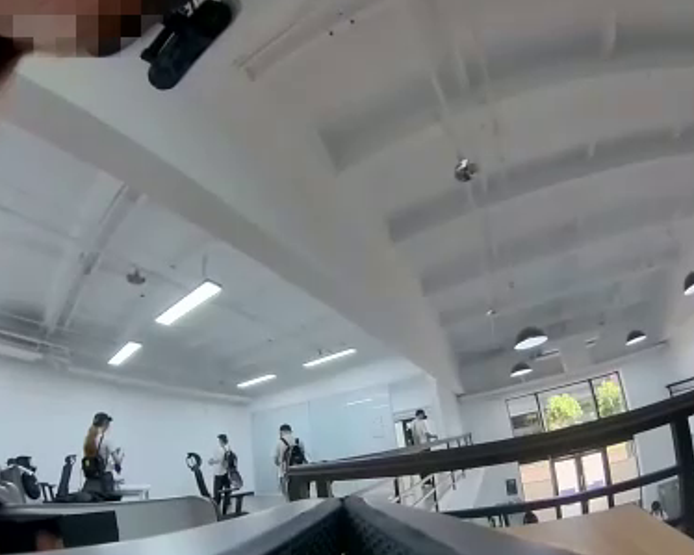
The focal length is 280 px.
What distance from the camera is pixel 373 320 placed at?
8.821 ft

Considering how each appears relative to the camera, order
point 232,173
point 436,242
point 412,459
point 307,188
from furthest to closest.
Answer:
point 436,242
point 307,188
point 232,173
point 412,459

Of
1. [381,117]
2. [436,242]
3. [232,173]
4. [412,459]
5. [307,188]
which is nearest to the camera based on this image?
[412,459]

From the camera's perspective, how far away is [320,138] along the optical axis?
2757 millimetres

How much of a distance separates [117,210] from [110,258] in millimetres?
1002

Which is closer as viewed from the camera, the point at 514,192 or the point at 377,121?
the point at 377,121

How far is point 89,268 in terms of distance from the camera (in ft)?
9.880

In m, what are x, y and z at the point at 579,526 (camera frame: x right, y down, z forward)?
(0.629, 0.588, 0.411)

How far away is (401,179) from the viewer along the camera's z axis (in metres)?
3.300

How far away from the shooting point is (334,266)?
6.986 feet

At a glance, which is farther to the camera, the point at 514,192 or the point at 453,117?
the point at 514,192

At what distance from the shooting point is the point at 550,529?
0.448 m

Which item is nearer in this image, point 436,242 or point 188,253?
point 188,253

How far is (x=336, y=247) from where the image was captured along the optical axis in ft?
7.487

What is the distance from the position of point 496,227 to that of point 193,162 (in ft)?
12.570

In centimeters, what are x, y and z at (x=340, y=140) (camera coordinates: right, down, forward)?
(-5.9, -137.1, 280.7)

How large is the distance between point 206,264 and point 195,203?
2.704m

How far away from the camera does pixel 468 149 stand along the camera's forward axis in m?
2.991

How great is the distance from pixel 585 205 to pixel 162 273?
603.7cm

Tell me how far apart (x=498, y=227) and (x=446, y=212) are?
0.884 meters

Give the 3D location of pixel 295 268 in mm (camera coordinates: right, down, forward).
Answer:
(-321, -65, 1794)

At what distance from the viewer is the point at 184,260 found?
3521mm

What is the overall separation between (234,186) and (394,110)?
1.925m
